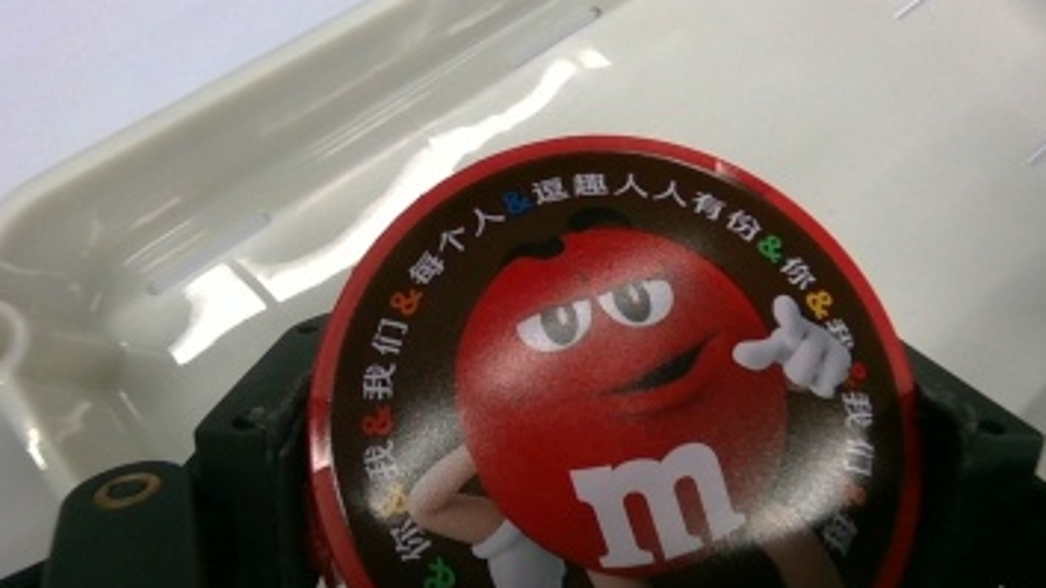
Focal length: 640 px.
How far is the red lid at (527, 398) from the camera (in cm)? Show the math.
True span: about 6.8 cm
Edge pixels: (311, 398), (908, 398)
Span in pixels = 908 - 311 = 597 px
Distance = focal length * true span / span in pixels = 640 * 6.8 / 597 = 7.3 cm
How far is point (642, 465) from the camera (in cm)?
7.0
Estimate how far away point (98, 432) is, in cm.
13.9
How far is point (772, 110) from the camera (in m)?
0.20
